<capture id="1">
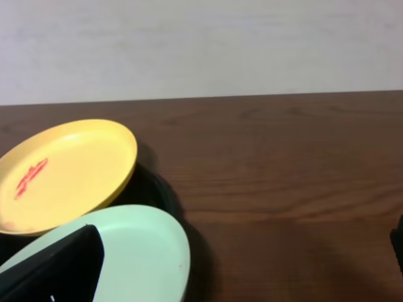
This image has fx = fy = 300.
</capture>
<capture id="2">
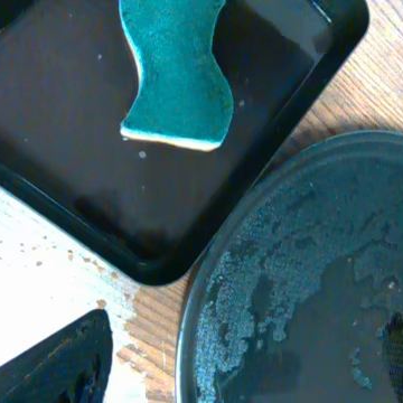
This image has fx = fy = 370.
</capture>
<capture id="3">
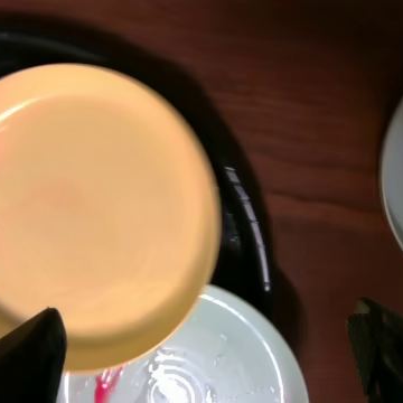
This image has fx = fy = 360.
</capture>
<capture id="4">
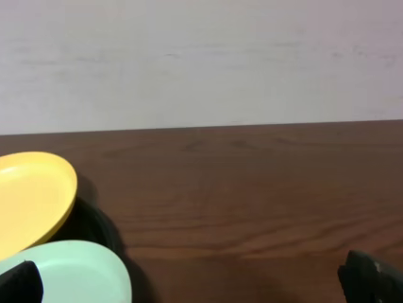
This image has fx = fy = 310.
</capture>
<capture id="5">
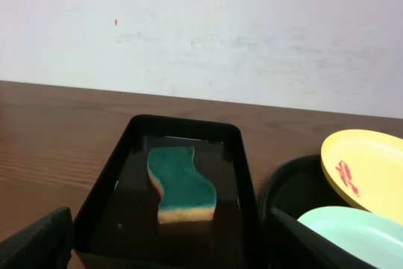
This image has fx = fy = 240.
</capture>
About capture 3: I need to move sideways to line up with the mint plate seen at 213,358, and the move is 1.0 cm to the right.
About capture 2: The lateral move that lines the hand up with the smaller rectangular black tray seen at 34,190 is 13.4 cm to the left.
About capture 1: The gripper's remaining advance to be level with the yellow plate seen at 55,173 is 25.1 cm.
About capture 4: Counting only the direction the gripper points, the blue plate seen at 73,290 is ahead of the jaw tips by 14.0 cm.
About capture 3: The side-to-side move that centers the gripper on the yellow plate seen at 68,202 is 8.9 cm to the left.
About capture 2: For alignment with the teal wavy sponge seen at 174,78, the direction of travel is left.
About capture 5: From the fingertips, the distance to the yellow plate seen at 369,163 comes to 41.9 cm.
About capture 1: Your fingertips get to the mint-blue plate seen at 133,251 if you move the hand 10.4 cm to the left, 14.9 cm down and 14.1 cm forward.
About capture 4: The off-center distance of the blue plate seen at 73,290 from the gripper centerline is 10.4 cm to the left.
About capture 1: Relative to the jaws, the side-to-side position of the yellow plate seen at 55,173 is 23.9 cm to the left.
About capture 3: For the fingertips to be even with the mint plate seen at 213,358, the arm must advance 12.5 cm.
